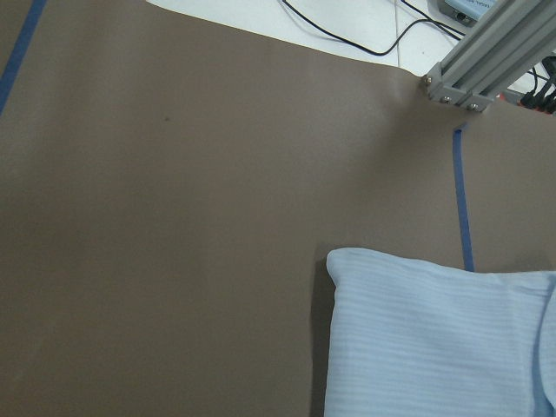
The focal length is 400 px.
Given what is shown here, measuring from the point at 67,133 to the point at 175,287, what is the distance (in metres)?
0.142

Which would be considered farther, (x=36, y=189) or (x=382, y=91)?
(x=382, y=91)

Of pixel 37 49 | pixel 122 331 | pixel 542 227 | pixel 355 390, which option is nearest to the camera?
pixel 122 331

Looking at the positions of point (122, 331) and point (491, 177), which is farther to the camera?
point (491, 177)

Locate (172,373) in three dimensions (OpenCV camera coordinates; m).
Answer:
(-0.069, 0.105, 0.262)

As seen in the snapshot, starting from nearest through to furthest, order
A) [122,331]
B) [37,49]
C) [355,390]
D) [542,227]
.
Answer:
[122,331]
[355,390]
[37,49]
[542,227]

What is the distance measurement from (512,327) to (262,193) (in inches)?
9.51

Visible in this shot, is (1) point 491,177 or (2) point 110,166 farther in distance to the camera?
(1) point 491,177

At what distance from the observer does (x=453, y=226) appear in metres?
0.368

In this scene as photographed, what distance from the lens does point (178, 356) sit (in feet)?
0.875

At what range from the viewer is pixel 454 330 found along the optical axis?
0.328m

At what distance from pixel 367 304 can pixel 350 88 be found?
0.208 metres

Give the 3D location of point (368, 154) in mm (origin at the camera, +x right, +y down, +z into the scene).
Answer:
(83, -52, 371)

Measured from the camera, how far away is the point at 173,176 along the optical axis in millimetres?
312

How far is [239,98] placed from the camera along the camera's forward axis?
0.355 meters

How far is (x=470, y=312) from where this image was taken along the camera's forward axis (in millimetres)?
338

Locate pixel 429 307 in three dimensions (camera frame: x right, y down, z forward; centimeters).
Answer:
(12.3, 7.9, 32.9)

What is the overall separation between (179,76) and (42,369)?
242 millimetres

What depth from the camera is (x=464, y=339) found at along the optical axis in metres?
0.328

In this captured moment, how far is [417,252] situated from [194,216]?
0.625ft

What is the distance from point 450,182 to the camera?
0.386 meters

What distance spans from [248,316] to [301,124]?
0.575 ft

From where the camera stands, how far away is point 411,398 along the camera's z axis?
0.976ft
